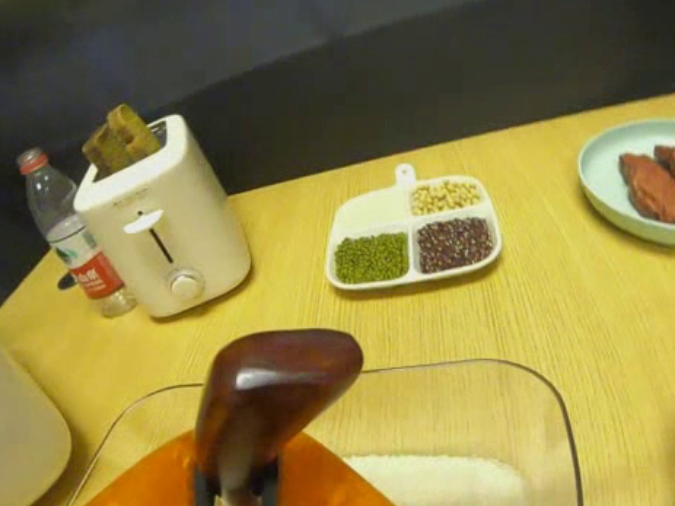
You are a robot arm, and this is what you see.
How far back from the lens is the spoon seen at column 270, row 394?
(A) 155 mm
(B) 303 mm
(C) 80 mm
(C) 80 mm
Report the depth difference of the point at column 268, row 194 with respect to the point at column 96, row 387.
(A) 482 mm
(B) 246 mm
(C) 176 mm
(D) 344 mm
(B) 246 mm
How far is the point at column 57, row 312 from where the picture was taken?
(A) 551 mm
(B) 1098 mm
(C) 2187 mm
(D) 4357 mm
(A) 551 mm
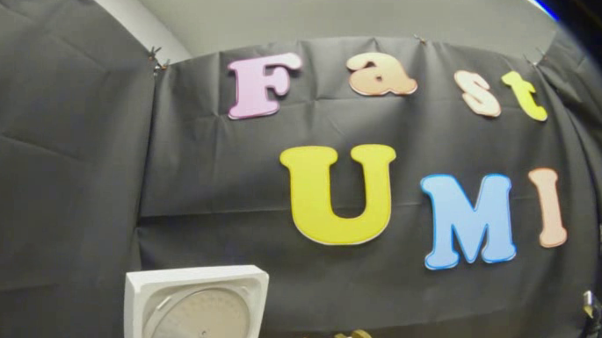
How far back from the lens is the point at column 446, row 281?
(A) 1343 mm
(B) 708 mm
(B) 708 mm
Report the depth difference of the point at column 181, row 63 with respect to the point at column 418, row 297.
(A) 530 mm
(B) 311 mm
(A) 530 mm
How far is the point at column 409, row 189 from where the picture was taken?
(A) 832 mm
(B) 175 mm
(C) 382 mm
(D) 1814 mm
(A) 832 mm
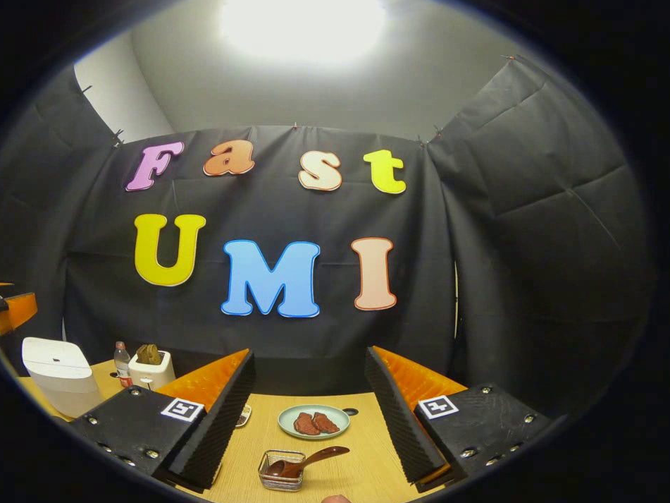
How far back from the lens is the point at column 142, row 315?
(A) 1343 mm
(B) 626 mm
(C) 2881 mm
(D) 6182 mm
(B) 626 mm
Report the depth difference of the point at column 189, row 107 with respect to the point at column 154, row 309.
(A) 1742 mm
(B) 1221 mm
(B) 1221 mm
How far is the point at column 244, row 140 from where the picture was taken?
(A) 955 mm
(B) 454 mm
(A) 955 mm
